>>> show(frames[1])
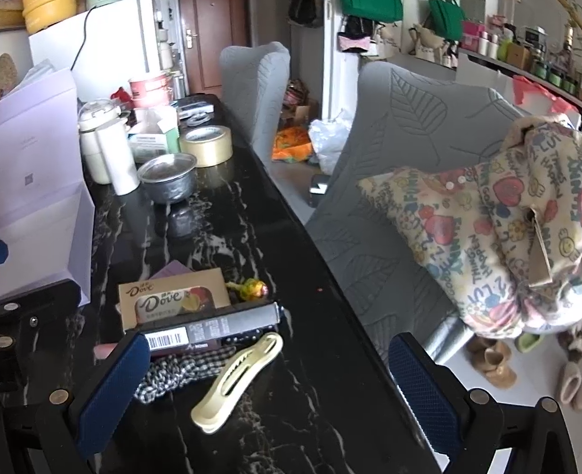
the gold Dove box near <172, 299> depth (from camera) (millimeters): 231
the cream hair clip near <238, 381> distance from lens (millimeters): 197
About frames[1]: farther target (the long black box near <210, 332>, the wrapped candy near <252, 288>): wrapped candy
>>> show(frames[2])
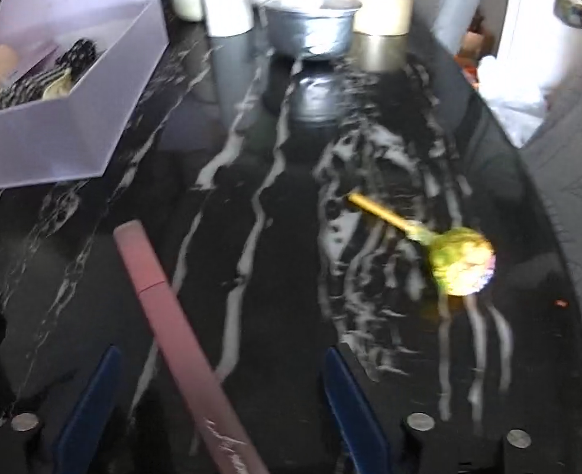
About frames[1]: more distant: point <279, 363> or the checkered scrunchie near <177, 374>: point <279, 363>
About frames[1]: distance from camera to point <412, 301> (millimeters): 381
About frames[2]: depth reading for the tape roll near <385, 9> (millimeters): 339
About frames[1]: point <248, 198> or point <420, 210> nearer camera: point <420, 210>
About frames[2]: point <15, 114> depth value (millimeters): 153
